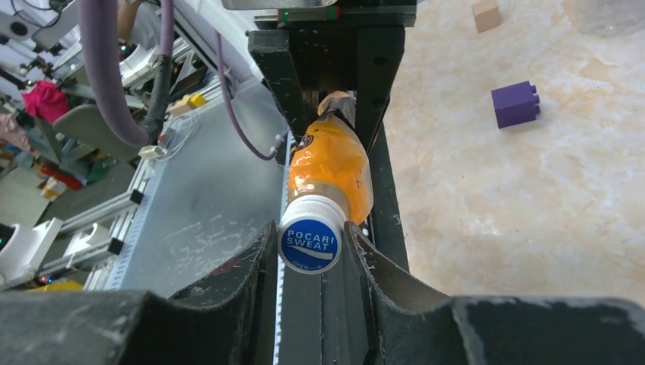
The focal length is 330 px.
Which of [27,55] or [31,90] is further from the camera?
[27,55]

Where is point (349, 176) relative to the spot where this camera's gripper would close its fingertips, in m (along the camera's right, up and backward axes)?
(0.018, 0.025, -0.023)

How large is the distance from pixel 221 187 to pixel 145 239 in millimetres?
188

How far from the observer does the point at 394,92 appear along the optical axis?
0.506 metres

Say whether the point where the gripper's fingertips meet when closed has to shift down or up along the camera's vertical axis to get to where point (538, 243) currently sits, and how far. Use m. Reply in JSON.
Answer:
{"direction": "down", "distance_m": 0.033}

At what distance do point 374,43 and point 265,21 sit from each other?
0.053 meters

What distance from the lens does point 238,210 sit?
52.9 cm

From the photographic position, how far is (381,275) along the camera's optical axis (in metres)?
0.084

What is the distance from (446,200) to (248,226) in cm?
28.5

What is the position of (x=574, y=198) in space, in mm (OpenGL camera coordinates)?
(231, -13, -298)

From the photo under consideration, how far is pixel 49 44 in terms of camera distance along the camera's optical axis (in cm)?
61.6

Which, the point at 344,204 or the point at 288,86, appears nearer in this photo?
the point at 344,204

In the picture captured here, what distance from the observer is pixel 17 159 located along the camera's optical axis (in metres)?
3.315

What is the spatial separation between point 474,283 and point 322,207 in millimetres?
227

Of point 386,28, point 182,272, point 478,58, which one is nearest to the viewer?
point 386,28

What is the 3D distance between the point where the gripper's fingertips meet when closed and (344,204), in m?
0.022

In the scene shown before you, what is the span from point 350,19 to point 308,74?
49mm

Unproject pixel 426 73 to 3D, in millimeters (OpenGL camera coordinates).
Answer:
(155, 167, -492)

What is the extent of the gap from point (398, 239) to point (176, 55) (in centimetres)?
116.0

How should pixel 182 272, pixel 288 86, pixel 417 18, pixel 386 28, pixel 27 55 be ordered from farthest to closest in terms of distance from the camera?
pixel 27 55 > pixel 417 18 > pixel 182 272 > pixel 288 86 > pixel 386 28

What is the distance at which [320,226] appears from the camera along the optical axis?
5.26 inches

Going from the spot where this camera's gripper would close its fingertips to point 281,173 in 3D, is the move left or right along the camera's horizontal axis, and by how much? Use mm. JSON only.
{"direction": "left", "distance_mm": 61}

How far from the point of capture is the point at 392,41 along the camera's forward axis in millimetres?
150

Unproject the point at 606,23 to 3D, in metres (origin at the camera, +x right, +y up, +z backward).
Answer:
(0.332, 0.188, -0.380)

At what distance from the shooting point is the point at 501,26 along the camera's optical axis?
467mm

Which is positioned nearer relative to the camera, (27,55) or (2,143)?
(27,55)

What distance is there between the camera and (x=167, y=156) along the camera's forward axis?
76.6 centimetres
